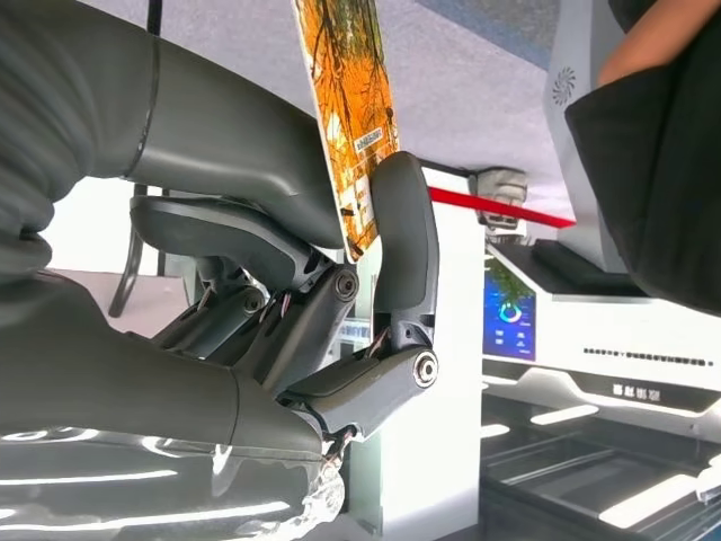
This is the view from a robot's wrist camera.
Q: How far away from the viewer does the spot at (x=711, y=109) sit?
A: I'd estimate 58.1 centimetres.
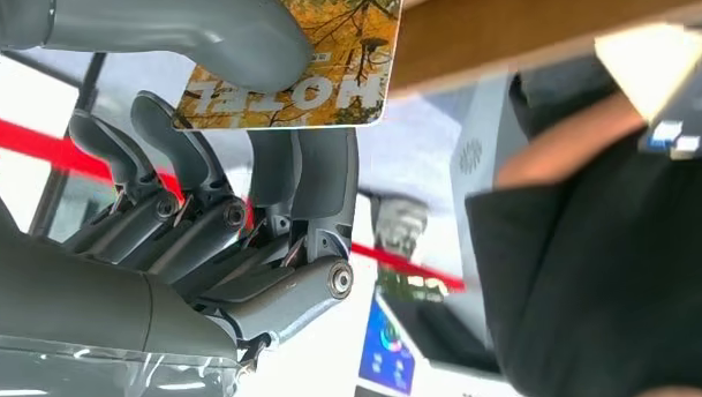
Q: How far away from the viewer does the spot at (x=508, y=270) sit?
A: I'd estimate 76.5 centimetres.
